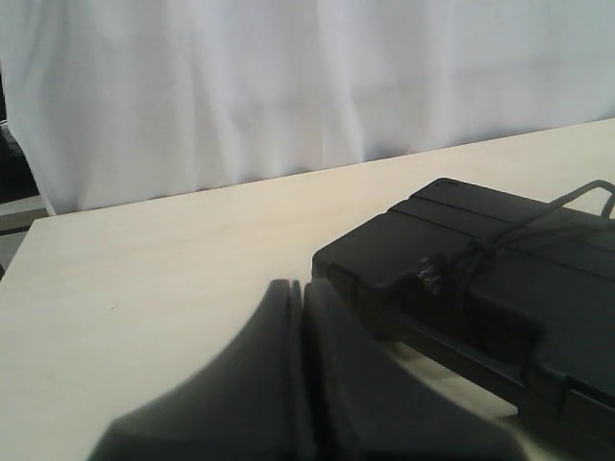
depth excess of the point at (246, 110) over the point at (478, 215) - 223 mm
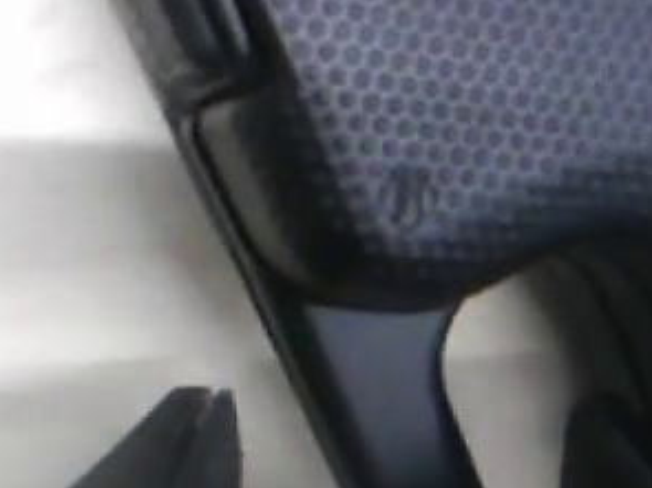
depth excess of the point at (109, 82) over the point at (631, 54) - 42 mm
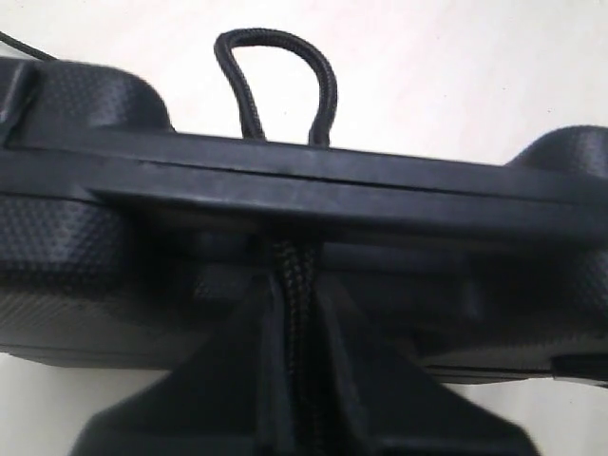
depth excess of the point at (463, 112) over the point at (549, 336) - 338 mm
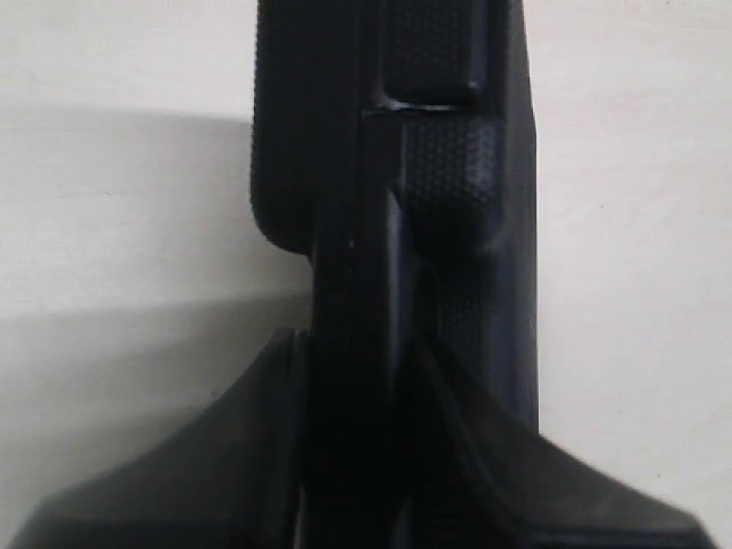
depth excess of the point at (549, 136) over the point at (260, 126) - 249 mm
